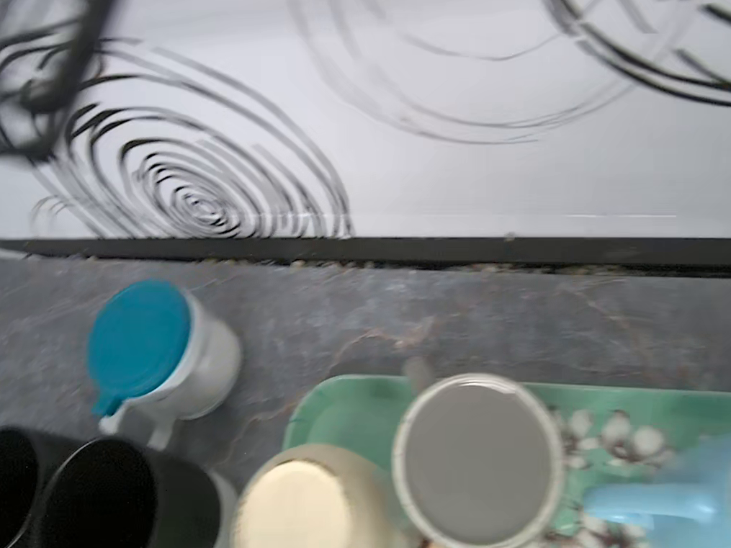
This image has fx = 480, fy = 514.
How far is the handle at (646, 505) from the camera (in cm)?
24.2
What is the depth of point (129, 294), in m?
0.36
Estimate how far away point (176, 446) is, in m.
0.40
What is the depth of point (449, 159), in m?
0.35
